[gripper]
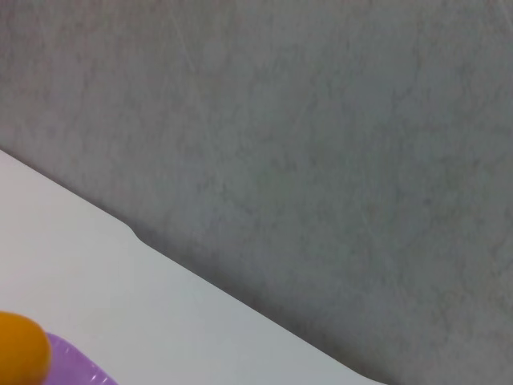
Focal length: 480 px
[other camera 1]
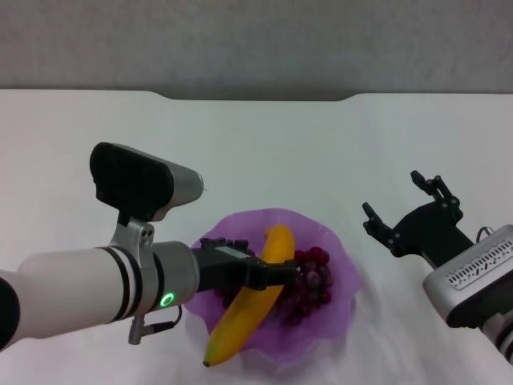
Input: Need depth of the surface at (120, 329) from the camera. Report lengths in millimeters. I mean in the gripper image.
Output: approximately 434 mm
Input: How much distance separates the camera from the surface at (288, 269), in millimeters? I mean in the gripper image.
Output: approximately 600 mm
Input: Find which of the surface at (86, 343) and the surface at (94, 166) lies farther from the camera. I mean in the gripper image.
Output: the surface at (94, 166)
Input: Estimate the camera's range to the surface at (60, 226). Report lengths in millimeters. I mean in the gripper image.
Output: approximately 593 mm
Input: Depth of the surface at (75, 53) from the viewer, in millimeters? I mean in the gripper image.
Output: approximately 715 mm
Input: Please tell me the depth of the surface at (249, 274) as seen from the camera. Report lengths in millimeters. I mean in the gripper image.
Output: approximately 621 mm
